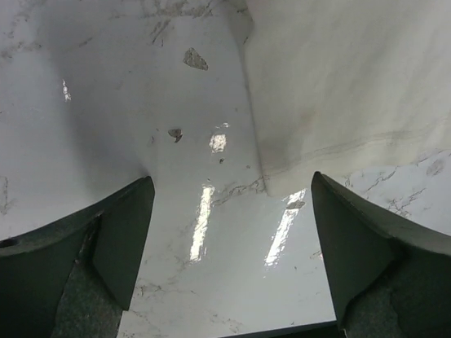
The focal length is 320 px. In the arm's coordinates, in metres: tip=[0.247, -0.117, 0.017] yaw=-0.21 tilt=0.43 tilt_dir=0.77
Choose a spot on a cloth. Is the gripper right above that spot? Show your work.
Cloth: at (368, 54)
Where the gripper would land: (225, 170)
Offset right in the picture ~ 0.066 m
Offset up in the picture ~ 0.053 m
Picture right, in the arm's axes = (cos(yaw), sin(yaw)) = (cos(-0.21), sin(-0.21)) = (0.978, -0.208)
Picture up, in the arm's axes = (-sin(yaw), cos(yaw)) = (0.208, 0.978)
Move = offset right * picture right + offset up * picture up = 0.066 * (0.978, -0.208) + 0.053 * (0.208, 0.978) = (0.076, 0.038) m
New position = tip + move = (0.247, -0.117) + (0.076, 0.038) = (0.323, -0.079) m
Length of the move = sqrt(0.076**2 + 0.038**2) = 0.085 m
Lined up (within 0.02 m)? 0.085 >= 0.02, so no
